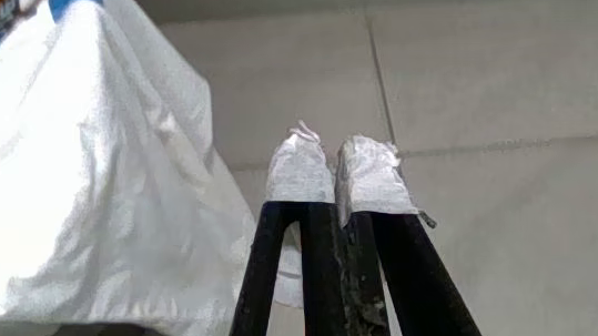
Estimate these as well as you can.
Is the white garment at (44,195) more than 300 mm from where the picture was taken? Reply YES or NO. YES.
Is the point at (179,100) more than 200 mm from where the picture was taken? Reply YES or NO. YES.
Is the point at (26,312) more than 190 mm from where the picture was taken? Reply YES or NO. YES.
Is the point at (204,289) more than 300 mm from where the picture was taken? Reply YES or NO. YES.
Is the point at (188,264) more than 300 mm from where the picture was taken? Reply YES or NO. YES.
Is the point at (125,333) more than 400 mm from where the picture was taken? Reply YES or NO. YES.
